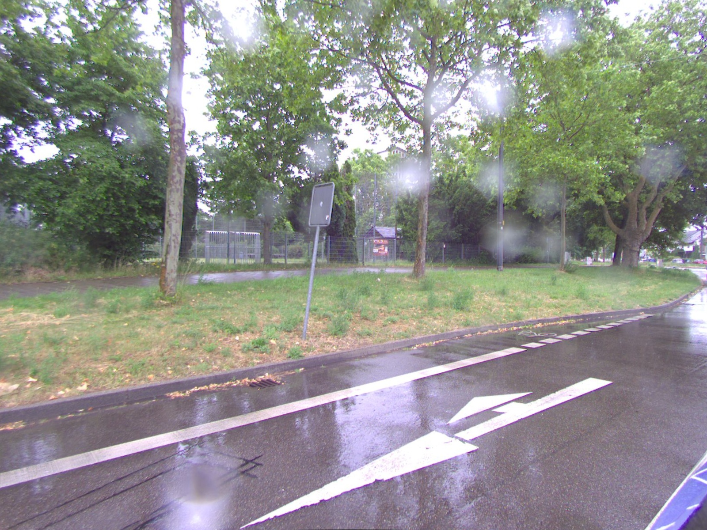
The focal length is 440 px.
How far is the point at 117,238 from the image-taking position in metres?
14.6

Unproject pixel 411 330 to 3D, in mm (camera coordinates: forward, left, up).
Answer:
(8322, -1099, -1186)

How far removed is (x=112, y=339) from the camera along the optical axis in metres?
6.08

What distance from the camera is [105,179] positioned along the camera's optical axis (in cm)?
1357

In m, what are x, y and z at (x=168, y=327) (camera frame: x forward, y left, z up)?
(6.78, 2.85, -0.93)

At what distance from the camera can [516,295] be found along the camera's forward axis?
1312 cm

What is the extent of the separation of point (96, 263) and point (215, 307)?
27.8ft

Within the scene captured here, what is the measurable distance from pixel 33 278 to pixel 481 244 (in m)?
27.3

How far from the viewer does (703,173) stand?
3102cm

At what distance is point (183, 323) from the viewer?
7052mm

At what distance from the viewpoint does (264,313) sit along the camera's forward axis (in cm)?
821

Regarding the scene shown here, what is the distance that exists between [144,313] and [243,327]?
1709mm

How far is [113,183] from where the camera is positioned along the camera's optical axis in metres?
13.7

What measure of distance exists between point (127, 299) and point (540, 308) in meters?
9.68

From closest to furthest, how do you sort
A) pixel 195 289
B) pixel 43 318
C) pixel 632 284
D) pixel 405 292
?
pixel 43 318
pixel 195 289
pixel 405 292
pixel 632 284

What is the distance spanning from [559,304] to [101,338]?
1123 cm

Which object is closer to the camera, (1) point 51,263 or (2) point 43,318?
(2) point 43,318

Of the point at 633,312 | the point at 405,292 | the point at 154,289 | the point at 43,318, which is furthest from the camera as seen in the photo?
the point at 633,312

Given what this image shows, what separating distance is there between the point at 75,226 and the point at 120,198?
1503 millimetres

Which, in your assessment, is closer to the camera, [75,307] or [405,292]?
[75,307]

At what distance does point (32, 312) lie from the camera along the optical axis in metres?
6.88

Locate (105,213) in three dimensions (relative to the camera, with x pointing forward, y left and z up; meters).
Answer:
(13.71, 7.75, 1.54)

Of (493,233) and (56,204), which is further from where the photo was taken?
(493,233)
